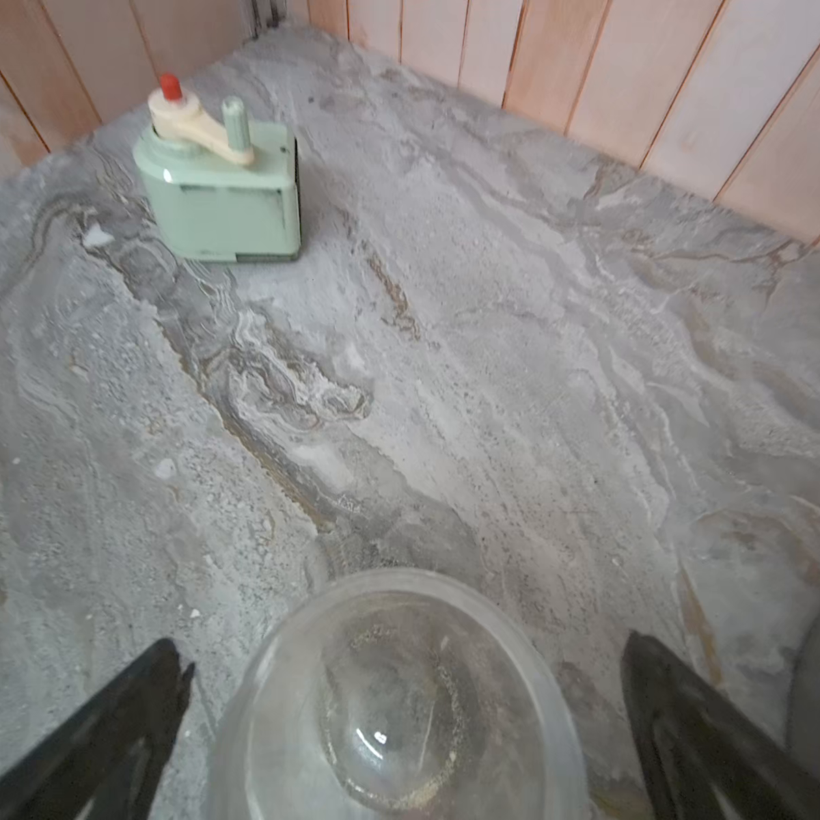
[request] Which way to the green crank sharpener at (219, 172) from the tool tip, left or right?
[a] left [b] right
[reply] a
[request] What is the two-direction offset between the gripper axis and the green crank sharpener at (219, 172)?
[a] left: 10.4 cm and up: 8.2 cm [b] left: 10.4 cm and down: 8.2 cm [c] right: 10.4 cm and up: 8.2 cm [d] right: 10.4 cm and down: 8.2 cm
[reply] a
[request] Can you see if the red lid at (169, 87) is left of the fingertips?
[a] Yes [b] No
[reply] a
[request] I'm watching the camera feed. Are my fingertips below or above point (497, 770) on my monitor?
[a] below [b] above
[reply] b
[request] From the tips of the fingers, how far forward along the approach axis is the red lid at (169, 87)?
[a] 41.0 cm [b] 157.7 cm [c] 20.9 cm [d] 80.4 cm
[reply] c
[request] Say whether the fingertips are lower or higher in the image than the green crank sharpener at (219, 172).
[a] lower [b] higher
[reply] a
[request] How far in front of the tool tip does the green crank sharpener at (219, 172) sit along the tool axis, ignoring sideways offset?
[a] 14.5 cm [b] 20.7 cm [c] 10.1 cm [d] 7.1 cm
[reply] b
